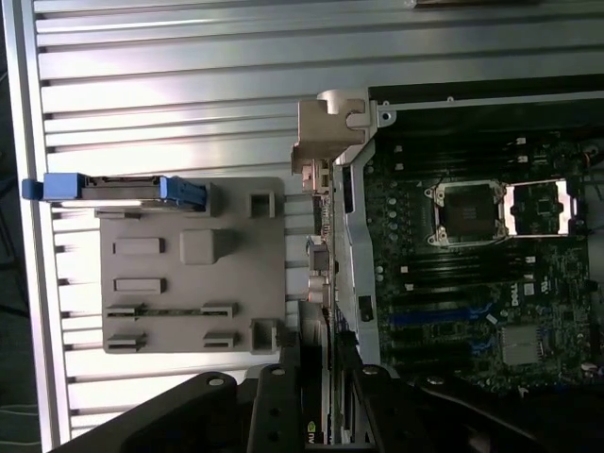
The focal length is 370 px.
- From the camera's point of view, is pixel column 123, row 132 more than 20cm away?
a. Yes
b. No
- a.
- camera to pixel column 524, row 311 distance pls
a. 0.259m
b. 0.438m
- b.
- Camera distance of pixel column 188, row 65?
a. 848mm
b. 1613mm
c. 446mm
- c.
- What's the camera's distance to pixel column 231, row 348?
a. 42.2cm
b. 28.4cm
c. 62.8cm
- a.
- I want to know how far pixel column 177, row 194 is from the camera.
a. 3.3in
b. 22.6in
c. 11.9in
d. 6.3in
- c.
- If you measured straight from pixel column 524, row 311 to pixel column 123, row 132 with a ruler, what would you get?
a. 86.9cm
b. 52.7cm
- b.
